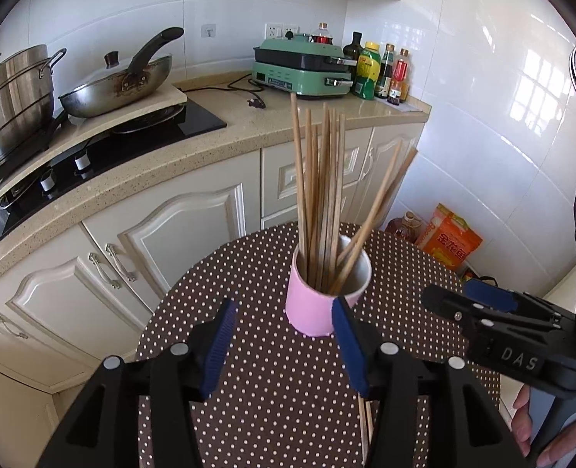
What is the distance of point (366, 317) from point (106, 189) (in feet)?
1.527

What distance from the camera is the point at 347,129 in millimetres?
601

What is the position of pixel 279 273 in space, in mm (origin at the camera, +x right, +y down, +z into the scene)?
(-12, 57, 341)

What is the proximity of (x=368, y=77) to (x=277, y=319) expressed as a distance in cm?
84.9

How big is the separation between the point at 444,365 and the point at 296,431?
225 mm

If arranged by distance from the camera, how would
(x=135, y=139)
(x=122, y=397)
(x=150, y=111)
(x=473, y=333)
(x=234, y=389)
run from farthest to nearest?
(x=135, y=139), (x=150, y=111), (x=234, y=389), (x=473, y=333), (x=122, y=397)

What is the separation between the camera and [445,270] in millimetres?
362

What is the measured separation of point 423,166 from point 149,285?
116.4 cm

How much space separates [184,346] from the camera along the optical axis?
7.3 centimetres

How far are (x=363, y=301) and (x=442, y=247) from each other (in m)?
0.871

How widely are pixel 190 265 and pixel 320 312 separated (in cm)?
46.9

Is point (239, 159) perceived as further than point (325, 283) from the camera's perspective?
Yes

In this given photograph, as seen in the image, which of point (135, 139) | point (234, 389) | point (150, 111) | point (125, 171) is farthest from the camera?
point (135, 139)

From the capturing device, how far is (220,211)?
540 millimetres

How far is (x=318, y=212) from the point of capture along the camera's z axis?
0.778ft

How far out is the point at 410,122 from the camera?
76.5cm

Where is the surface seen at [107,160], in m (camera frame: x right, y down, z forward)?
(-0.373, -0.159, 0.371)

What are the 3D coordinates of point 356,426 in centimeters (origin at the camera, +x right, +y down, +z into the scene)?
(8.3, 22.5, 20.2)

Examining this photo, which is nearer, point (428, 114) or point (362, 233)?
point (362, 233)

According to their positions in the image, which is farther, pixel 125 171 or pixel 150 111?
pixel 150 111

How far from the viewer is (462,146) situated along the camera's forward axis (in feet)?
2.413

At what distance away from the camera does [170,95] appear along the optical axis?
42.1 cm

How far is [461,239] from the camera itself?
86.1 cm
